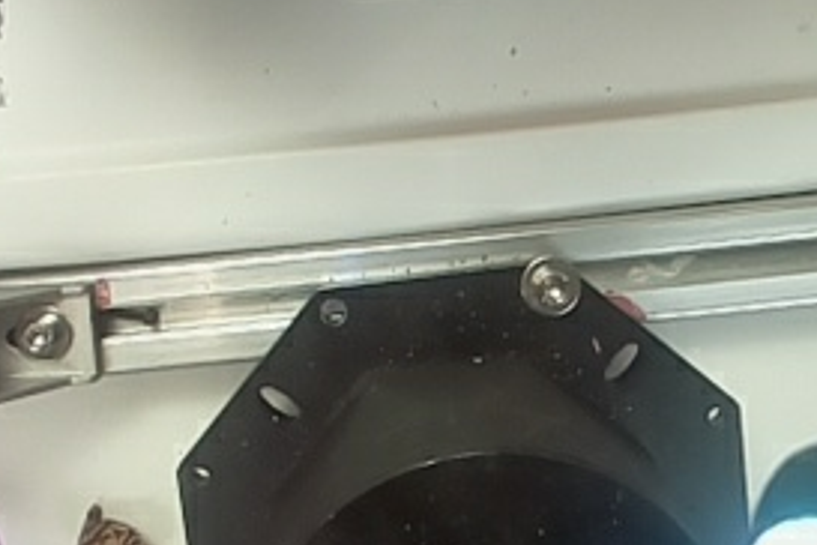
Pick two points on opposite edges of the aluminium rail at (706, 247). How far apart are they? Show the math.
Physical span: about 2.9 cm
Edge pixels: (702, 206), (714, 314)
Apparent span = sqrt((714 - 702)^2 + (314 - 206)^2) = 109 px
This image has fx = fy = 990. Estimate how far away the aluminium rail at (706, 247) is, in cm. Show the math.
Distance = focal length * physical span / apparent span = 990 * 2.9 / 109 = 26.3 cm
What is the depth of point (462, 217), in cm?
26.6
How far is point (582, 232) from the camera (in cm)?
26.6
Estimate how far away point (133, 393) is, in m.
0.275
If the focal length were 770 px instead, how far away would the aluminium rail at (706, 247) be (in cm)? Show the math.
Distance = focal length * physical span / apparent span = 770 * 2.9 / 109 = 20.5 cm
